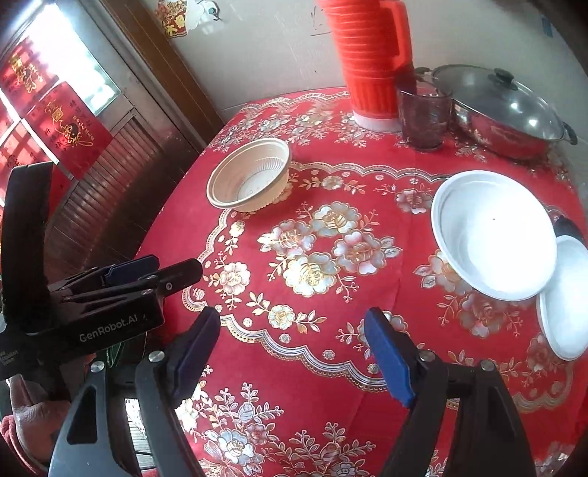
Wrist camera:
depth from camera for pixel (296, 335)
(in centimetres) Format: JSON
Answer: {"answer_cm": 23.1}
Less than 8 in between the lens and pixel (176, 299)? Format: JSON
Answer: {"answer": false}
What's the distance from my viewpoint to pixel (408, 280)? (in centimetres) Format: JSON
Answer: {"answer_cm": 21.8}
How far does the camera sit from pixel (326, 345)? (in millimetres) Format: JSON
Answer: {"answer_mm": 216}
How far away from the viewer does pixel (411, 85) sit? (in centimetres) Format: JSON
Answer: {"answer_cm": 26.9}
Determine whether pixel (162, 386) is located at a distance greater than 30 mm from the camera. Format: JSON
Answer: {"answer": true}
